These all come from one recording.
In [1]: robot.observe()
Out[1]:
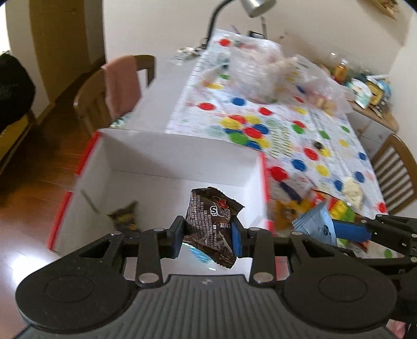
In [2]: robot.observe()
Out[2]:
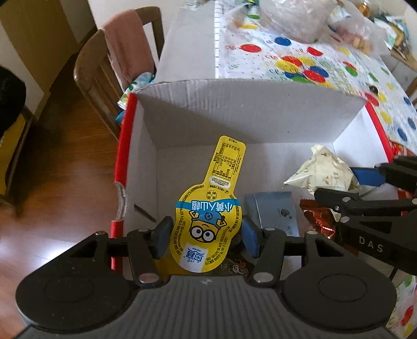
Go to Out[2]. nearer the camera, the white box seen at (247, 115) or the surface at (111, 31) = the white box seen at (247, 115)
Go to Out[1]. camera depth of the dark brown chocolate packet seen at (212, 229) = 13 centimetres
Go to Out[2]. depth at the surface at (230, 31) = 36 centimetres
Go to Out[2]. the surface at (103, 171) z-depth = 101 centimetres
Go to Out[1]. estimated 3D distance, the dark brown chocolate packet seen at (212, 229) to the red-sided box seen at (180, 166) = 22 centimetres
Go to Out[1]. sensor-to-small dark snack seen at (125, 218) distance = 26 centimetres
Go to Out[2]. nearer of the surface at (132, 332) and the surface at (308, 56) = the surface at (132, 332)
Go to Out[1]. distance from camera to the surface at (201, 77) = 57 centimetres
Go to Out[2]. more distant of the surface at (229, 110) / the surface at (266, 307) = the surface at (229, 110)
